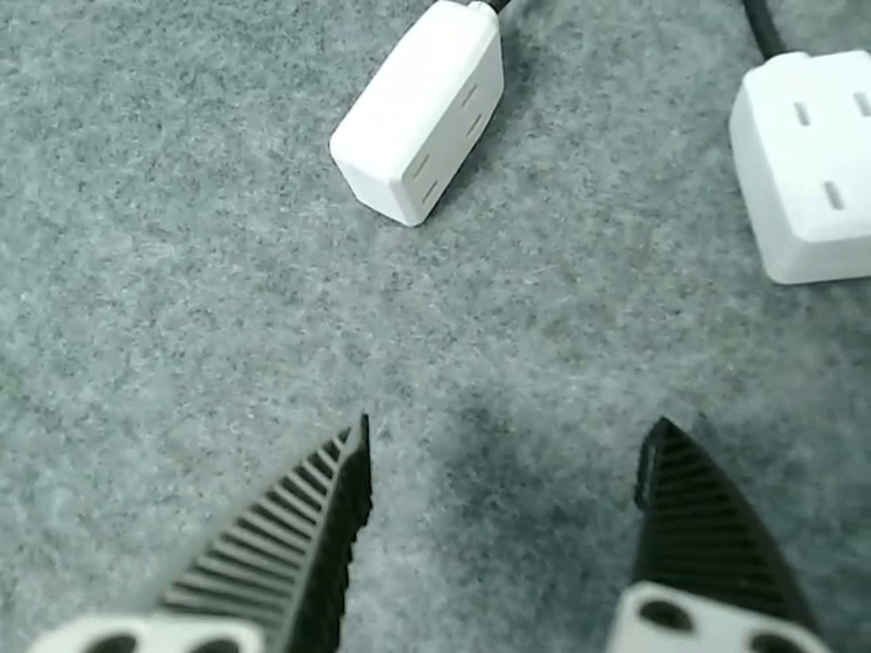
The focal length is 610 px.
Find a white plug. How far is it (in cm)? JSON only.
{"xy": [406, 135], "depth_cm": 14.2}
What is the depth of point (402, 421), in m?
0.156
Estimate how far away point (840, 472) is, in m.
0.133
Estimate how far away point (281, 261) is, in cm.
17.5
